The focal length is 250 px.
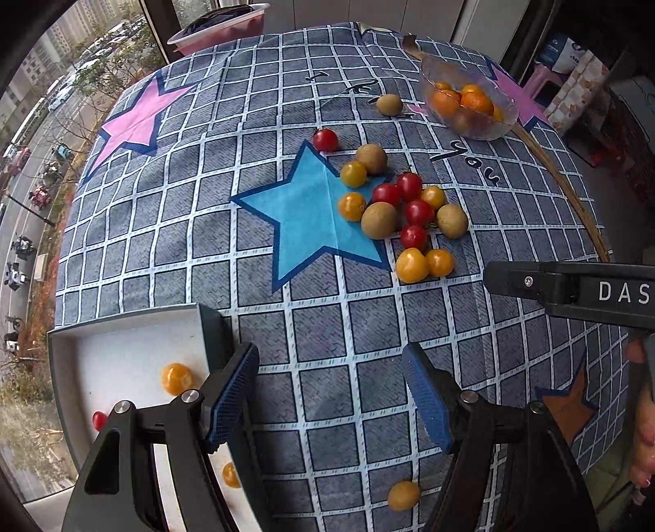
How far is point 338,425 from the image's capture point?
0.158 metres

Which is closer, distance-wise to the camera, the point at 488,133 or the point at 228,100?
the point at 488,133

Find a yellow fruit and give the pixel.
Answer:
(403, 494)

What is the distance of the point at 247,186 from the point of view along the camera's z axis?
0.198 m

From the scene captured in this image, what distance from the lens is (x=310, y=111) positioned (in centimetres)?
22.4

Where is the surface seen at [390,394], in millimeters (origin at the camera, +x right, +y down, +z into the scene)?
(43, 82, 165)

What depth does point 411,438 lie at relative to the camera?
0.512 feet

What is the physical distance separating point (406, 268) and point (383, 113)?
176mm

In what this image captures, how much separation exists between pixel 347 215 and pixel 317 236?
0.028m

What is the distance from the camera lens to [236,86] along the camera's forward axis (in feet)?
0.794

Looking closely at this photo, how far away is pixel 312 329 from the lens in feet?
0.573

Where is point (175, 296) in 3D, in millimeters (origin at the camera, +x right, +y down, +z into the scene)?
(-126, 14, 177)

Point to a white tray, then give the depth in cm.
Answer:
(122,351), 16.0 cm

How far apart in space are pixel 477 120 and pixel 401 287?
0.188m

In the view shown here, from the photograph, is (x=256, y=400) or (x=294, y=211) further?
(x=294, y=211)

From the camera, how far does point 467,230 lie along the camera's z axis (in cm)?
19.4

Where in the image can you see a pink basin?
(221, 27)

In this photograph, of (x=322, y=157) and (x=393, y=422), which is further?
(x=322, y=157)

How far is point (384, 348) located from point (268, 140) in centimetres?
21.4

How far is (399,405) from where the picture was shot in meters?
0.162
